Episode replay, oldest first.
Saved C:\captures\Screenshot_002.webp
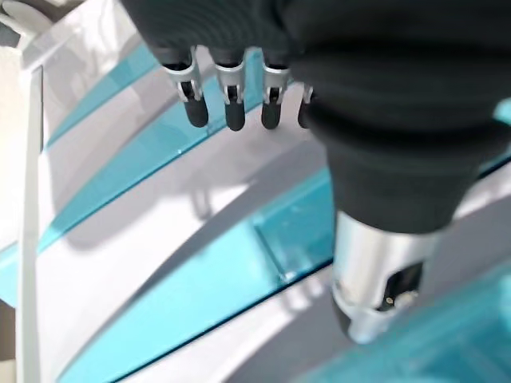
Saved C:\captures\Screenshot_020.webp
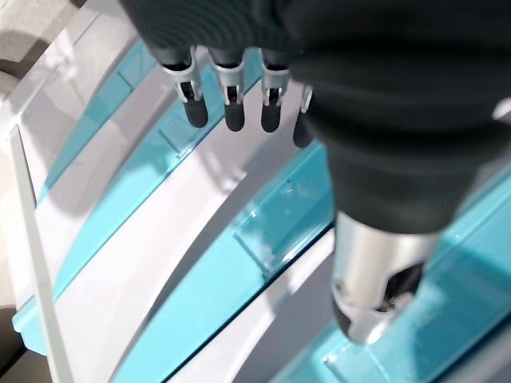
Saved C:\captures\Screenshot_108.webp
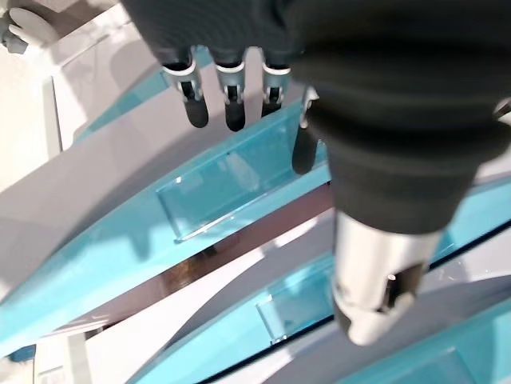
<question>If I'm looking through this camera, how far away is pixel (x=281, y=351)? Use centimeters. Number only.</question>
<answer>13.0</answer>
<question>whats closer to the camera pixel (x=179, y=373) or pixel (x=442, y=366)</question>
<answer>pixel (x=442, y=366)</answer>
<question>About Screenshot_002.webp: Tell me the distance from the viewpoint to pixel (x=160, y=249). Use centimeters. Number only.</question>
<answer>19.5</answer>
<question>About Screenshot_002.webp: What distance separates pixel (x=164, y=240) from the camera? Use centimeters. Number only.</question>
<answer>19.6</answer>
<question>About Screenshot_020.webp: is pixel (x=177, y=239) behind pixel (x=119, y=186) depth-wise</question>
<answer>no</answer>
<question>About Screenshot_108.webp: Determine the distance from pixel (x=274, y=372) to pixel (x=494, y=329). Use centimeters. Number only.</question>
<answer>10.4</answer>
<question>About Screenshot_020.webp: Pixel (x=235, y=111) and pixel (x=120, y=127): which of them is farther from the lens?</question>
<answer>pixel (x=120, y=127)</answer>
